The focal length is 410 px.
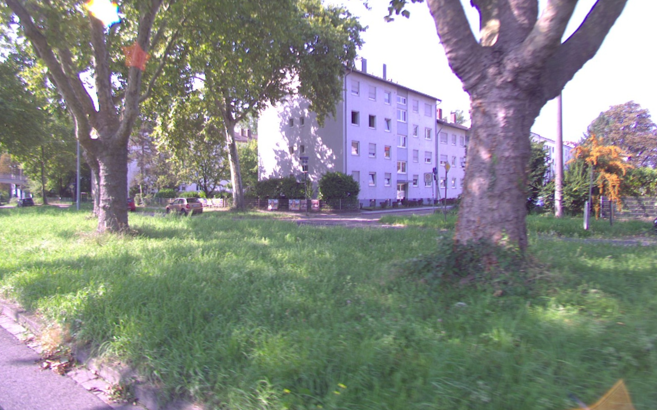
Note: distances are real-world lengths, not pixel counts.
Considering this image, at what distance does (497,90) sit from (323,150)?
34111 millimetres

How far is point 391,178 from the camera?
43.2 m

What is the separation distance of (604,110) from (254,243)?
67.5 metres

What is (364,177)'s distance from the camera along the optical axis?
39.5 m

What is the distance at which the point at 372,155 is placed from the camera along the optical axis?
40584 millimetres

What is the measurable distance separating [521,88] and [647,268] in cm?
342

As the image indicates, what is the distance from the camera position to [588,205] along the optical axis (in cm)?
2232

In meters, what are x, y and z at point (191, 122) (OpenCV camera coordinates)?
(-13.39, -7.78, 39.07)

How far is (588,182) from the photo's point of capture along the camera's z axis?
885 inches

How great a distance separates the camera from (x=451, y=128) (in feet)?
177

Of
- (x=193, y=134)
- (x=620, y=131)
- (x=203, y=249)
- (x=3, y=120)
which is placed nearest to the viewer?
(x=203, y=249)

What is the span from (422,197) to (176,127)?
28.0 meters

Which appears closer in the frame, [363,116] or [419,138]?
[363,116]

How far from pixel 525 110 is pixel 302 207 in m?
29.6

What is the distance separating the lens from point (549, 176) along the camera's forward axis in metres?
23.3

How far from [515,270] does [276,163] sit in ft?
129

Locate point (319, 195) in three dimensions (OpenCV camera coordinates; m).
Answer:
(-0.95, -0.91, 39.00)

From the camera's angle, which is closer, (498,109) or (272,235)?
(498,109)

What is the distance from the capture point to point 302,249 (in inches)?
337

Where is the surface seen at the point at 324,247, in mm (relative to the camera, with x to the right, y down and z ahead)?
(-94, 896, 8952)

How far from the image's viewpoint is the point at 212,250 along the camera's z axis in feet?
27.3

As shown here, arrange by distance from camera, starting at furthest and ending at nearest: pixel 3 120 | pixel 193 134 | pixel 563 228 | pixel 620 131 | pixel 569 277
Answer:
pixel 620 131
pixel 193 134
pixel 3 120
pixel 563 228
pixel 569 277

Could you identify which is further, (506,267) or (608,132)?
(608,132)
